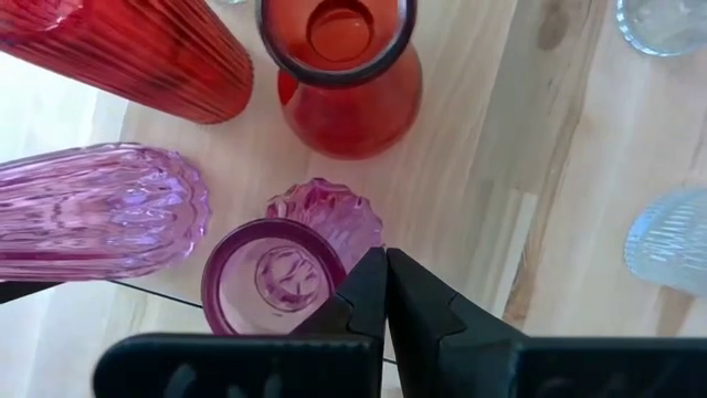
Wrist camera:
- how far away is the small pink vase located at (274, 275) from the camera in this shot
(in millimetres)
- 125 mm
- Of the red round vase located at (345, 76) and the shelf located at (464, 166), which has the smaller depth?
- the red round vase
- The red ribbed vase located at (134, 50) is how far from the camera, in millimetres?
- 110 mm
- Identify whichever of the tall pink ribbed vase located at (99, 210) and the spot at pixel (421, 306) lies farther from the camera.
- the tall pink ribbed vase located at (99, 210)
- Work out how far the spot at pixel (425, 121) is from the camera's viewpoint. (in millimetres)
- 196 mm
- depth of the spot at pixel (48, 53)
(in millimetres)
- 95 mm
